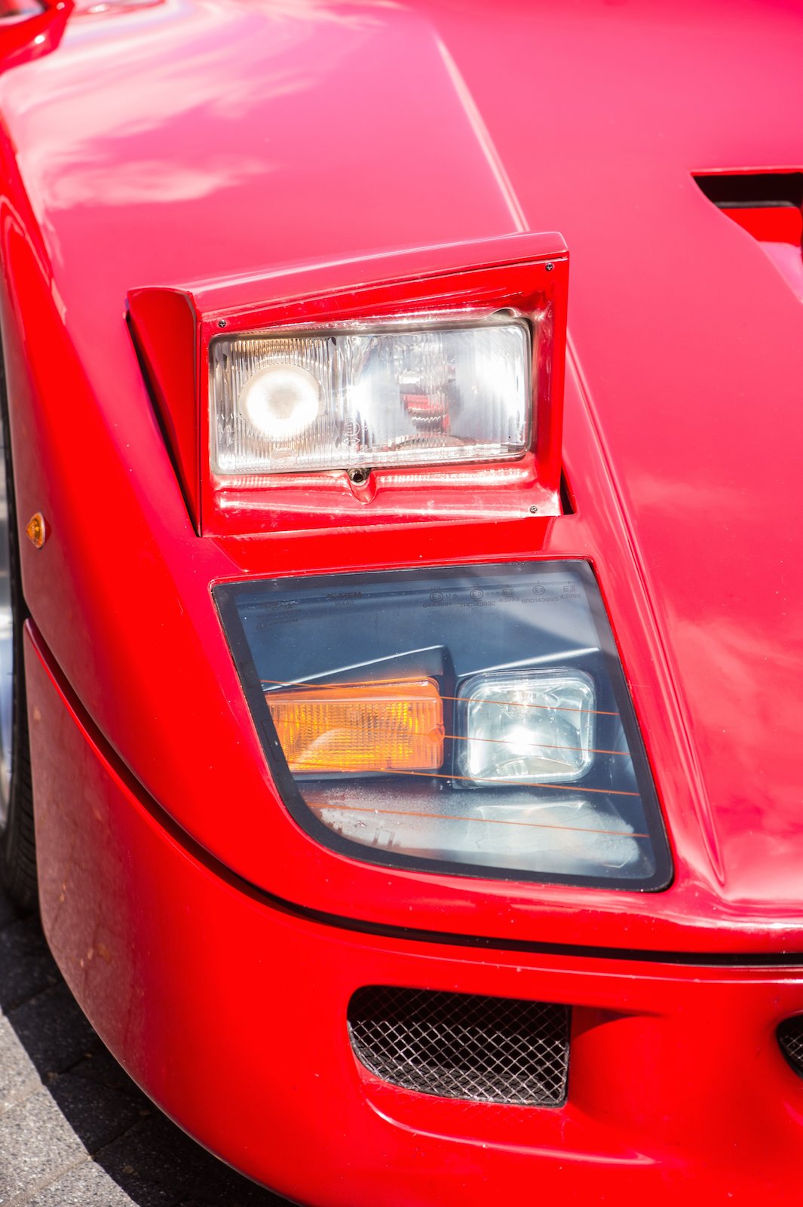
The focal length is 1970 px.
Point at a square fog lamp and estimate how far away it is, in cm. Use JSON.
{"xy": [526, 727], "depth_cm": 138.5}
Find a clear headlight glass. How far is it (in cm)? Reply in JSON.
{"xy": [454, 721], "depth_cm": 138.5}
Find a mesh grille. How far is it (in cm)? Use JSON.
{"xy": [462, 1045], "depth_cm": 135.5}
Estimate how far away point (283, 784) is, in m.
1.34
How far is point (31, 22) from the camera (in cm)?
194.1
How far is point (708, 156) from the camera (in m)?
1.75
